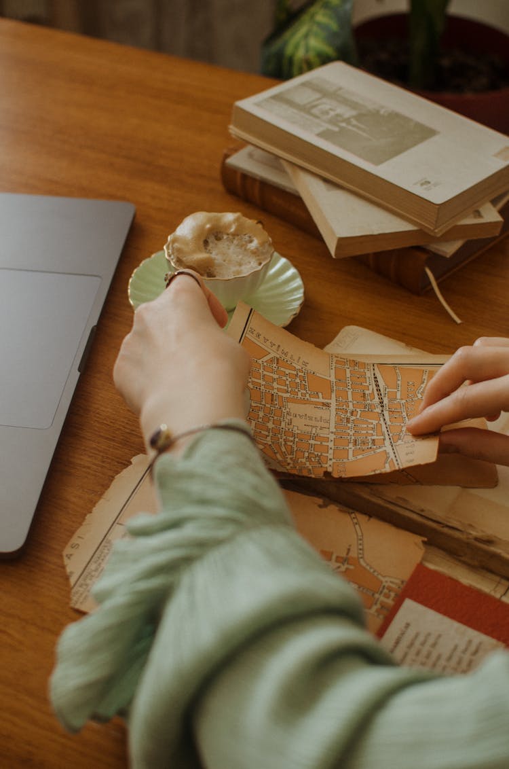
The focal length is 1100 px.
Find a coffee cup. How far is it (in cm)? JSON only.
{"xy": [222, 253], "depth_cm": 89.6}
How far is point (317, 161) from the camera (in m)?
0.98
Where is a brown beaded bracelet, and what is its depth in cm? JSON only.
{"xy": [170, 439], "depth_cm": 69.0}
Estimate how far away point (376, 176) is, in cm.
94.1
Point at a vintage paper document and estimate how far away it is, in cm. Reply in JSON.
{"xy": [312, 519], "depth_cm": 75.3}
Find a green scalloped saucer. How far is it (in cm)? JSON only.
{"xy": [264, 300], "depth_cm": 92.6}
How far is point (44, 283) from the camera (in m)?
0.92
